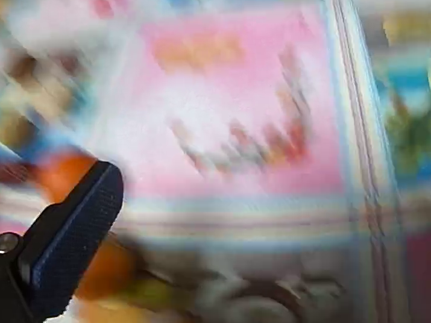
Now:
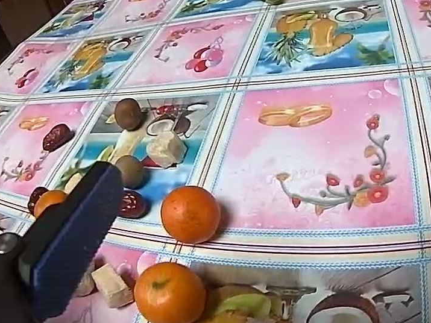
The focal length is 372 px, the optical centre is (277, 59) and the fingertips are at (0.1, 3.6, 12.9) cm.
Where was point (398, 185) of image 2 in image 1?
[321, 141]
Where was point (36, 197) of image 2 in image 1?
out of view
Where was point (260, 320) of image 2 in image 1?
[163, 316]
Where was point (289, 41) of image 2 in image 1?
out of view
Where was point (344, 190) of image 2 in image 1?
[254, 147]
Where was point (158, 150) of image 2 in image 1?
[48, 106]
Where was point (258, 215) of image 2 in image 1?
[152, 180]
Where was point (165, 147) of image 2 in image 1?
[55, 102]
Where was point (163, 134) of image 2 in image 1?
[54, 85]
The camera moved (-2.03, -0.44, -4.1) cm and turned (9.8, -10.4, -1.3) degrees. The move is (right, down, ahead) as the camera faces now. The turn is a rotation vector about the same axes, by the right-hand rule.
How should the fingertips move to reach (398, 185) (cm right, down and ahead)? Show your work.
Match in image 1: (321, 141)
Lens distortion: too large to triangulate
Depth ≈ 19.8 cm
Right of the camera ≈ 7.0 cm
Down from the camera ≈ 7.3 cm
From the fingertips = (right, down, depth) − fingertips = (7.0, 7.3, 19.8) − (0.1, 3.6, 12.9) = (6.9, 3.7, 6.9) cm
Between the fingers? no
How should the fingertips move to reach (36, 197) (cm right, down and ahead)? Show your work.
Match in image 1: out of view, so can't triangulate
Depth ≈ 22.2 cm
Right of the camera ≈ -18.1 cm
Down from the camera ≈ 10.3 cm
From the fingertips = (right, down, depth) − fingertips = (-18.1, 10.3, 22.2) − (0.1, 3.6, 12.9) = (-18.2, 6.7, 9.3) cm
Between the fingers? no
